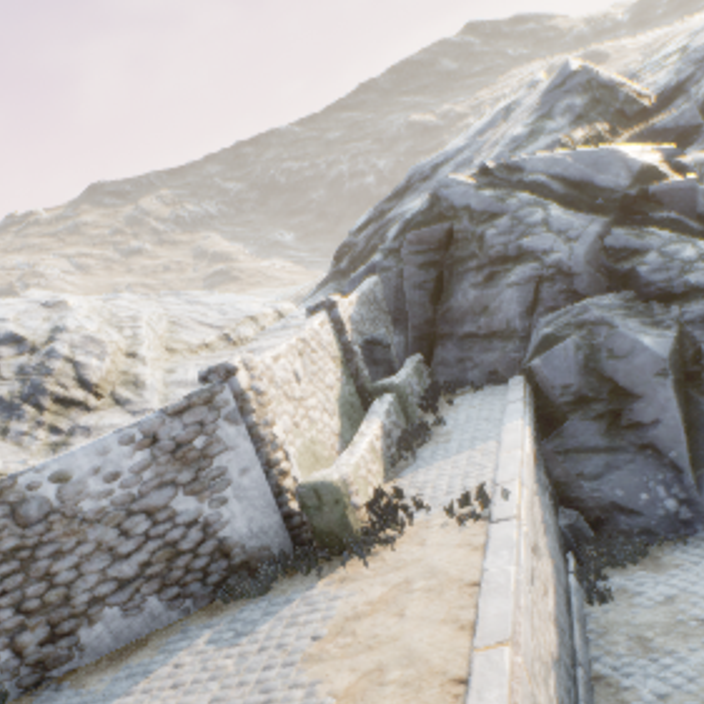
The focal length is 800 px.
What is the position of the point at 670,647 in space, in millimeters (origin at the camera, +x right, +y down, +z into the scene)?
(4916, 4640, 12291)

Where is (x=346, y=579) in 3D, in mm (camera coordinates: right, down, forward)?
(-82, 3152, 10645)

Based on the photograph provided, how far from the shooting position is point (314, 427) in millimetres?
14352

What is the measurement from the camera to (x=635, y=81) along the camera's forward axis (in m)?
31.9

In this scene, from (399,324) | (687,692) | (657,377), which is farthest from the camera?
(399,324)

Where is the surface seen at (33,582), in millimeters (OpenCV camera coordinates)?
(-4495, 3245, 10568)

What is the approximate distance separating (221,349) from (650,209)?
37.4 ft

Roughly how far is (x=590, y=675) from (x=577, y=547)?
4.35m

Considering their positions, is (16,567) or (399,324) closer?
(16,567)

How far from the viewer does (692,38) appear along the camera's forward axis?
32174 millimetres

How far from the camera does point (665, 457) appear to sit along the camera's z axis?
16156mm

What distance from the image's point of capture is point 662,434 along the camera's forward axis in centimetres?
1618

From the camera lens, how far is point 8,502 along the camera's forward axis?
10.5m

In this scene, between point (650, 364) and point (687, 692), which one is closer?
point (687, 692)

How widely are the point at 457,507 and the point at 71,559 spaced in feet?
18.7

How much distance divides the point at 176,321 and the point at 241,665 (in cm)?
1696

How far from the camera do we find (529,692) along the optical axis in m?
7.35

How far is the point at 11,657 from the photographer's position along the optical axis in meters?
10.4

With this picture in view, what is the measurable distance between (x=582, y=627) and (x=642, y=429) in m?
4.71

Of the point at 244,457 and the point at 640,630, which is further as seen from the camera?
the point at 640,630

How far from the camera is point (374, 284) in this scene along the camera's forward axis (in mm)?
22550

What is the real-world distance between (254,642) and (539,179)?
1407cm

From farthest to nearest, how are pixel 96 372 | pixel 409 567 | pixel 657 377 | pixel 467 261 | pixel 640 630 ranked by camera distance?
pixel 467 261
pixel 96 372
pixel 657 377
pixel 640 630
pixel 409 567
